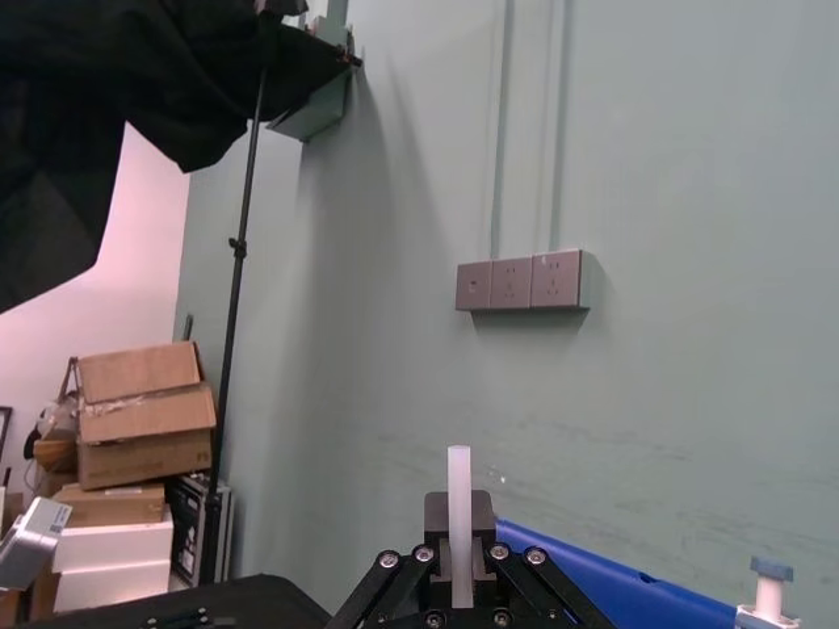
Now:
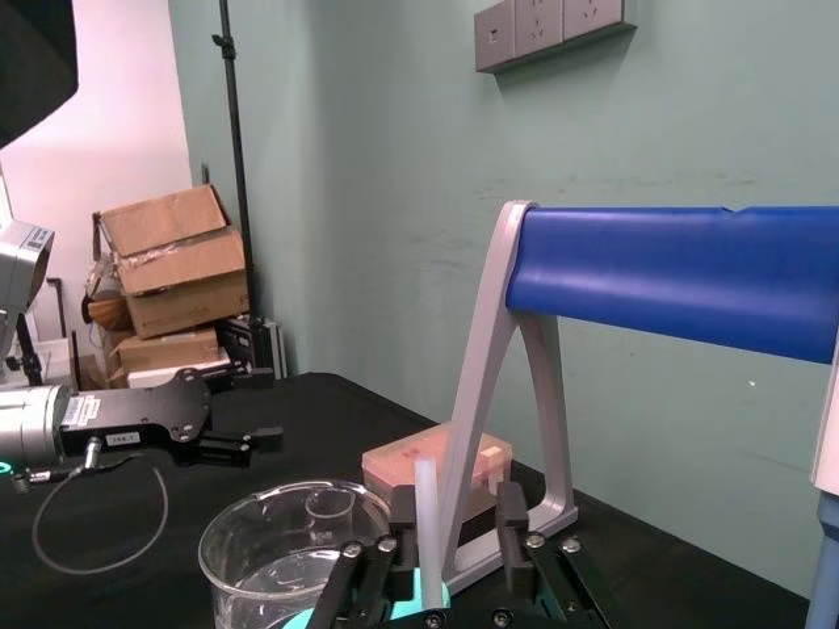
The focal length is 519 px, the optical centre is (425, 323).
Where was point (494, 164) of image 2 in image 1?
[464, 388]
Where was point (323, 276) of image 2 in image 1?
[287, 450]
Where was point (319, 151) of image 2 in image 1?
[304, 334]
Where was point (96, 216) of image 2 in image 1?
[73, 360]
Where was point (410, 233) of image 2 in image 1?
[379, 430]
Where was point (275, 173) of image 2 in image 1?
[258, 342]
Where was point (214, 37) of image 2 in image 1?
[230, 240]
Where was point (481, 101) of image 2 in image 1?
[457, 332]
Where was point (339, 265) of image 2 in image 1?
[305, 444]
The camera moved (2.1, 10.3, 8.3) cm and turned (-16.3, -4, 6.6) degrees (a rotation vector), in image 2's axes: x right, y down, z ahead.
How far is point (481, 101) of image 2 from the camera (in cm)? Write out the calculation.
In image 1: (457, 332)
Lens distortion: small
With the camera's turn undone = (457, 332) rotated by (16.3, 4, -6.6) degrees = (488, 175)
Shift in y = 175 - 101 = 74 px
Pixels from centre = 175 - 323 = -148 px
Depth = (focal length · move down - pixels from centre · move ahead) / shift = (519 · 10.3 - (-148) · 8.3) / 74 = (5345.7 - (-1228.4)) / 74 = 6574.1 / 74 = 88.8 cm
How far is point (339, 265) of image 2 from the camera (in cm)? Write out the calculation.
In image 1: (305, 444)
Lens distortion: small
With the camera's turn undone = (305, 444) rotated by (16.3, 4, -6.6) degrees = (351, 304)
Shift in y = 304 - 265 = 39 px
Pixels from centre = 304 - 323 = -19 px
Depth = (focal length · move down - pixels from centre · move ahead) / shift = (519 · 10.3 - (-19) · 8.3) / 39 = (5345.7 - (-157.7)) / 39 = 5503.4 / 39 = 141.1 cm
